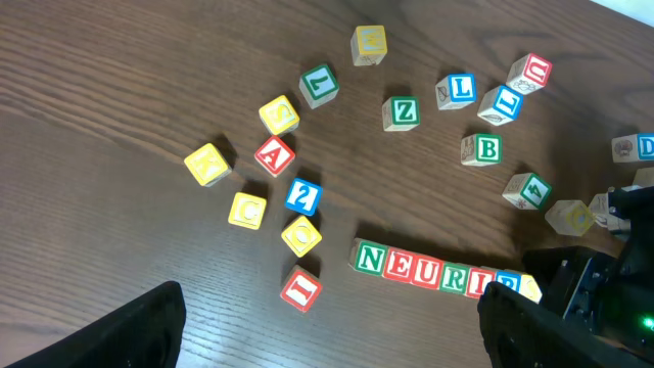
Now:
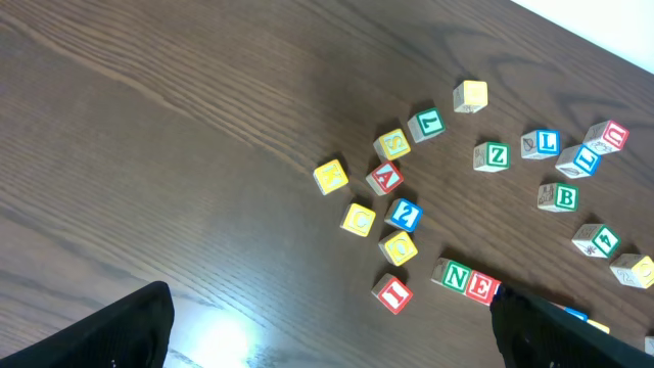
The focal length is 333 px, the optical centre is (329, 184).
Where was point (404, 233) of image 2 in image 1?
[303, 218]
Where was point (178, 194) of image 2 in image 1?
[25, 213]
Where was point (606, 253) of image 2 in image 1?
[536, 204]
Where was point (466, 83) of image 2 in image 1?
[359, 29]
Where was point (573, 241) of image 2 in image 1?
[504, 196]
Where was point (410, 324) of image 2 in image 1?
[330, 317]
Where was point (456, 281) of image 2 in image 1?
[371, 263]
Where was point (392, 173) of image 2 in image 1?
[281, 150]
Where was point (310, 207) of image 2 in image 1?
[195, 202]
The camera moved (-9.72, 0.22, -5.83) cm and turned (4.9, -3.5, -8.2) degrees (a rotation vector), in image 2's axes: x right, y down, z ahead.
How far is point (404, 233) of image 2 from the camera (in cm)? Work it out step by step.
Same point in image 1: (303, 218)
Lens distortion: small
With the camera's turn undone = (303, 218) rotated by (-4.9, 3.5, 8.2) degrees = (316, 244)
Shift in x = 316 − 404 = -88 px
Pixels from centre = 316 − 329 = -13 px
Depth = (focal length × move right − pixels from centre × move ahead) / shift = (333 × (-9.72) − (-13) × (-5.83)) / (-88) = (-3236.76 − 75.79) / (-88) = -3312.55 / (-88) = 37.6 cm
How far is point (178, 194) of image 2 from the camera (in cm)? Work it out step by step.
Same point in image 1: (25, 213)
Lens distortion: small
With the camera's turn undone = (25, 213) rotated by (-4.9, 3.5, 8.2) degrees = (56, 199)
Shift in x = 56 − 178 = -122 px
Pixels from centre = 56 − 329 = -273 px
Depth = (focal length × move right − pixels from centre × move ahead) / shift = (333 × (-9.72) − (-273) × (-5.83)) / (-122) = (-3236.76 − 1591.59) / (-122) = -4828.35 / (-122) = 39.6 cm
